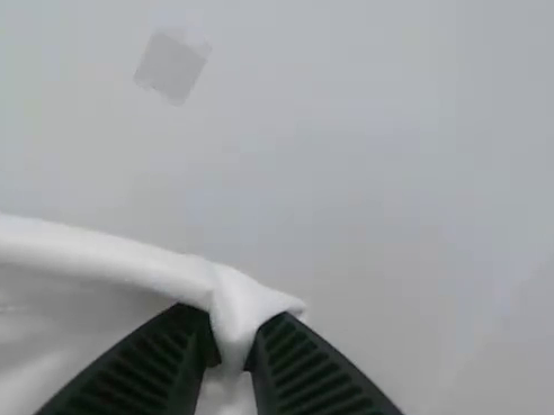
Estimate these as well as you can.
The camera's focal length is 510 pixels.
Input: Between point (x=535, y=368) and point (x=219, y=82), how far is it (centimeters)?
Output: About 47.7 cm.
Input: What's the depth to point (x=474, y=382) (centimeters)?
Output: I'd estimate 64.1 cm.
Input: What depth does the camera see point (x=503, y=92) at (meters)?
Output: It's about 0.553 m away.
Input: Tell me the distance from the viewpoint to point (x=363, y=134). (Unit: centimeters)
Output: It's 56.2 cm away.
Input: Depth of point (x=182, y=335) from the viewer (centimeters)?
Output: That's 10.7 cm.
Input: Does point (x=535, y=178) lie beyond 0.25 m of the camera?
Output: yes
